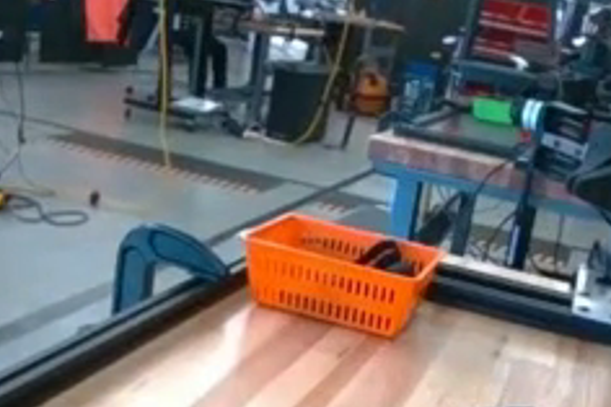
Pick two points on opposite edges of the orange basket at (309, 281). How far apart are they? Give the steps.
Actual size ≈ 14.4 cm
Edges: (246, 251), (419, 294)
Apparent size = √((419 - 246)² + (294 - 251)²) = 178 px
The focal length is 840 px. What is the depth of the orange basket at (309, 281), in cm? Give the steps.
Distance = focal length · actual size / apparent size = 840 · 14.4 / 178 = 68.0 cm
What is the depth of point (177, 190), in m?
4.47
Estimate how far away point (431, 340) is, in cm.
69.9
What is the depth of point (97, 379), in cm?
52.3
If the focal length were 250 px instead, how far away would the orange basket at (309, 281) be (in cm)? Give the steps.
Distance = focal length · actual size / apparent size = 250 · 14.4 / 178 = 20.2 cm
